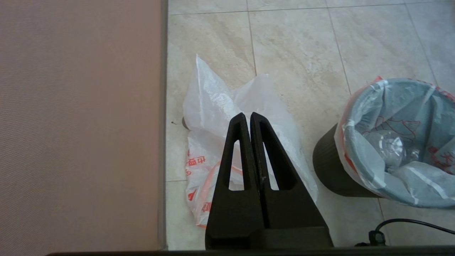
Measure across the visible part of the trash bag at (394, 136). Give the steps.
True span: about 23.3 cm
Endpoints: (394, 78), (394, 200)
Span in pixels = 200 - 78 = 122 px
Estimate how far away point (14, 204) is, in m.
0.21
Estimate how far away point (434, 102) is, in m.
0.45
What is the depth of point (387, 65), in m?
0.80
